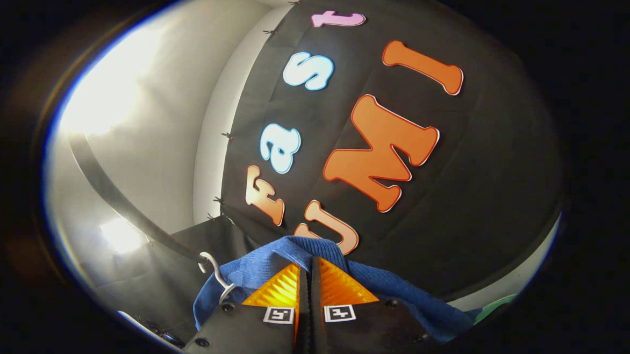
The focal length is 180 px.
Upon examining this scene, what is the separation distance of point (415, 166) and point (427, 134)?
0.13 m

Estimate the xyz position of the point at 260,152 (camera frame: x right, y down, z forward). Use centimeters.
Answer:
(-27.1, -14.1, 83.4)

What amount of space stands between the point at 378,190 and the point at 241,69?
1307 millimetres

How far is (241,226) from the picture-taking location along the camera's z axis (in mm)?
854

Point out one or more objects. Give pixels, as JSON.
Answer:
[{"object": "blue garment", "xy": [261, 266]}, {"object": "rail", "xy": [121, 202]}]

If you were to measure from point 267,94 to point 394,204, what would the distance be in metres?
0.84

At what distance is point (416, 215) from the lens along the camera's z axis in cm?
54.8

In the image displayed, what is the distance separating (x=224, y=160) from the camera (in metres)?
1.00

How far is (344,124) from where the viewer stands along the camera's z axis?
605mm

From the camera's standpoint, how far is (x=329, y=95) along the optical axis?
0.61 metres

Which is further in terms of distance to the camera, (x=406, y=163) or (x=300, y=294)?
(x=406, y=163)

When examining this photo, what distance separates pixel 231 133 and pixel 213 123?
43.0 cm

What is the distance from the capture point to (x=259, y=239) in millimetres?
803

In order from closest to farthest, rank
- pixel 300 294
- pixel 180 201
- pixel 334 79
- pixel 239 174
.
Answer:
pixel 300 294 → pixel 334 79 → pixel 239 174 → pixel 180 201

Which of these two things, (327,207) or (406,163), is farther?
(327,207)

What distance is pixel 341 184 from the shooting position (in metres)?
0.65

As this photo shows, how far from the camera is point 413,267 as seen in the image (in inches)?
23.30

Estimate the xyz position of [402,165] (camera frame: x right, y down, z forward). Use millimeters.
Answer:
(296, -46, 530)
